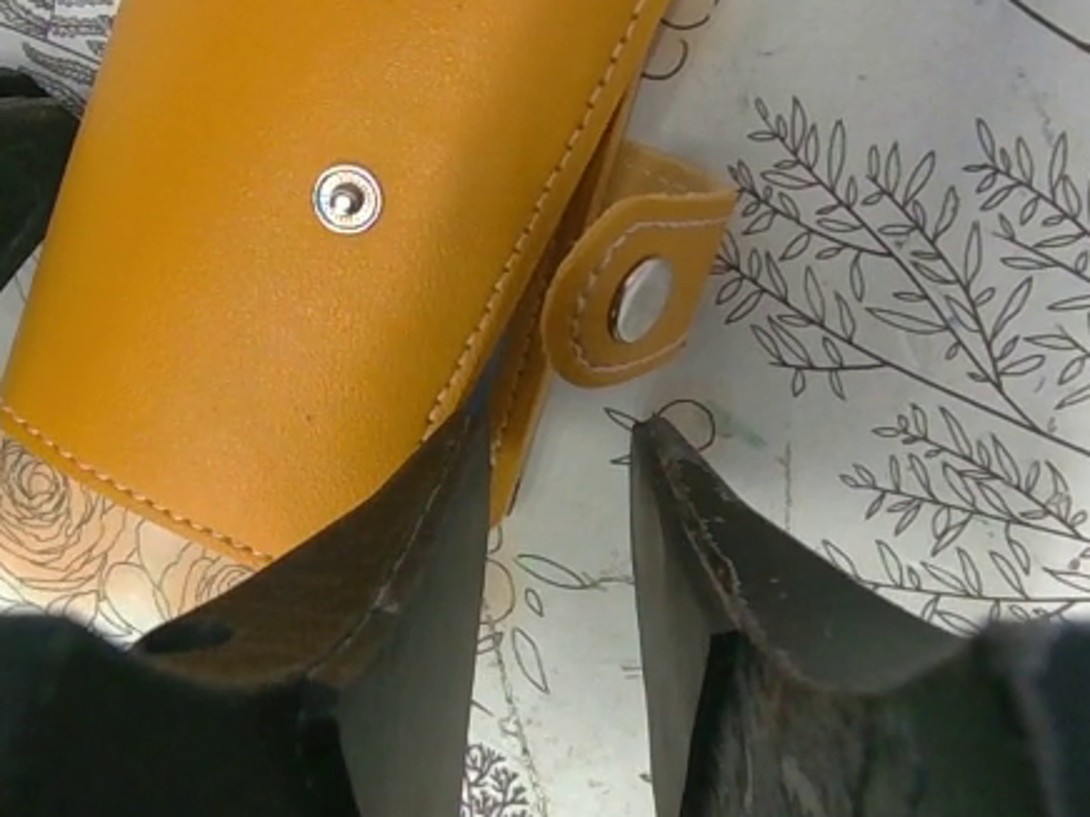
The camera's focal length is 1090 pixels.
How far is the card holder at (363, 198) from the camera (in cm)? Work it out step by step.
True size ≈ 8.6 cm
Edge pixels: (102, 72), (710, 257)
Size in the image = √((710 − 102)² + (257 − 72)²) = 636 px
Depth = focal length × true size / size in the image = 1090 × 8.6 / 636 = 14.7 cm
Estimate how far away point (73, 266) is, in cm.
14.9
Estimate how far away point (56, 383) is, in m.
0.151
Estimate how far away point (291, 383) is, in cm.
14.2
